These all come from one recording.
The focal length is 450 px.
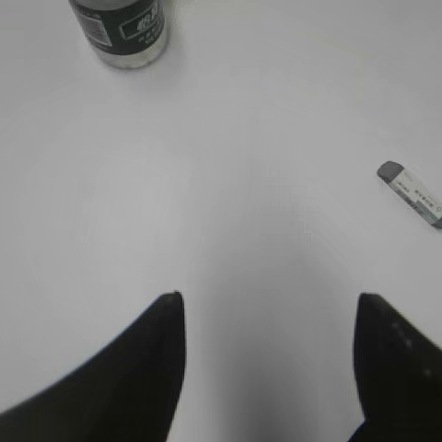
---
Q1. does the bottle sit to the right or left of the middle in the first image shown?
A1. left

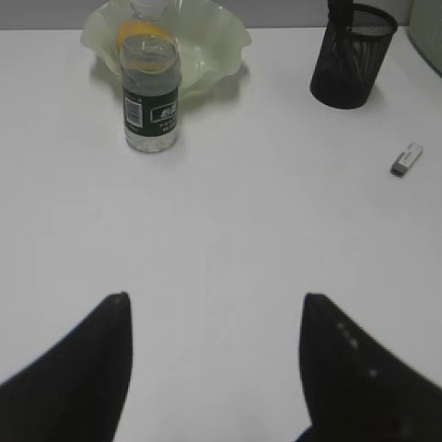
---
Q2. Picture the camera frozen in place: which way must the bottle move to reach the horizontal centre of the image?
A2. right

